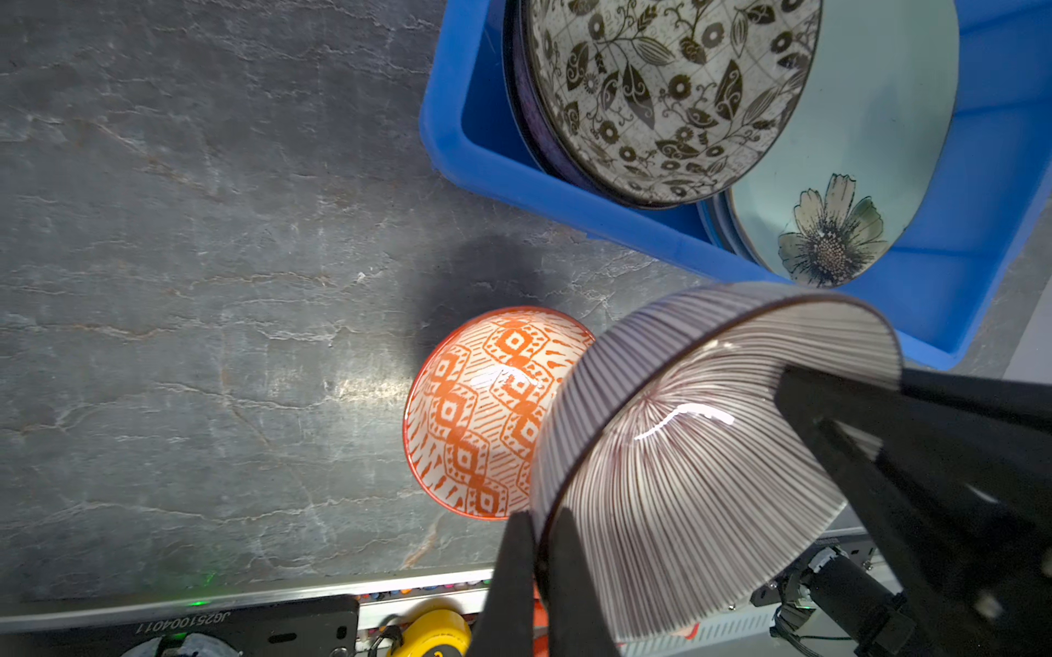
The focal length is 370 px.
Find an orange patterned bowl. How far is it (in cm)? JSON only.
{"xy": [487, 381], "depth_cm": 21.8}
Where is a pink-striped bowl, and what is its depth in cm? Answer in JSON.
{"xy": [699, 496], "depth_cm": 14.6}
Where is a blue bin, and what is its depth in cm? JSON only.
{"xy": [933, 283], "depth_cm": 26.3}
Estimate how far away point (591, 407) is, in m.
0.080
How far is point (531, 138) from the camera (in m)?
0.159
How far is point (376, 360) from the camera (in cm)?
22.6
